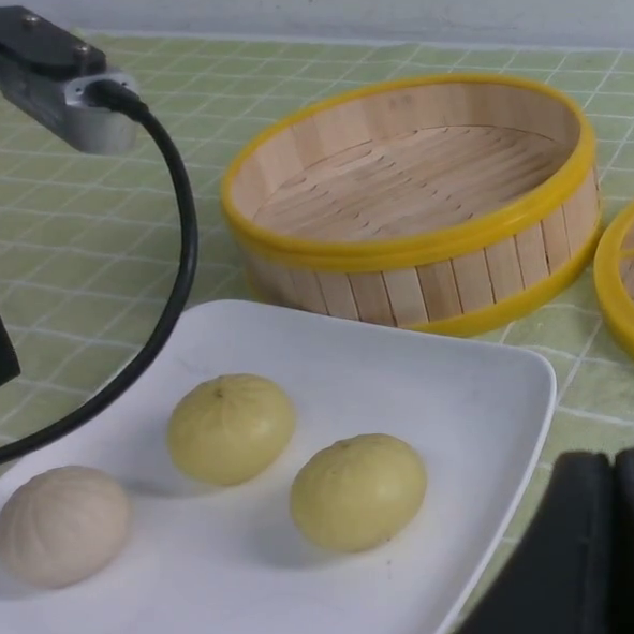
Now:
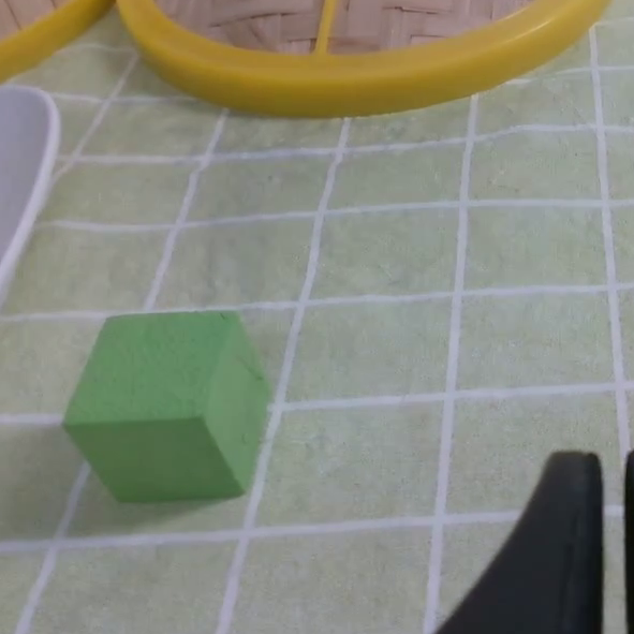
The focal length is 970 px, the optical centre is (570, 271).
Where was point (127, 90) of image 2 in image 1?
[592, 351]
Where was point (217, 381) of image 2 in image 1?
out of view
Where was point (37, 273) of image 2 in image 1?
[524, 504]
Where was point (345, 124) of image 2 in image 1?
out of view
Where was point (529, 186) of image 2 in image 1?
out of view
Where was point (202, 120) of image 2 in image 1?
out of view
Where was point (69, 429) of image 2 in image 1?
out of view
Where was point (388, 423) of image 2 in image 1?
out of view
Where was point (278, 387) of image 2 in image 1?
out of view
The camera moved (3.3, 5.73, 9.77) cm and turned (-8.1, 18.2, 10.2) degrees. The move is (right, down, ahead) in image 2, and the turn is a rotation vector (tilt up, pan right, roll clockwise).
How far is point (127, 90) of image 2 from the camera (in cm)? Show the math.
Same point in image 1: (592, 351)
Lens distortion: small
With the camera's turn undone = (592, 351) rotated by (8.1, -18.2, -10.2) degrees = (279, 237)
Shift in x = 279 - 127 = 152 px
Pixels from centre = 279 - 570 = -291 px
Depth = (focal length × move right - pixels from centre × move ahead) / shift = (970 × 3.3 - (-291) × 9.77) / 152 = (3201 - (-2843.07)) / 152 = 6044.07 / 152 = 39.8 cm
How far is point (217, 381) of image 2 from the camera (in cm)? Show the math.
Same point in image 1: out of view, so can't triangulate
Depth by eye ≈ 24.3 cm
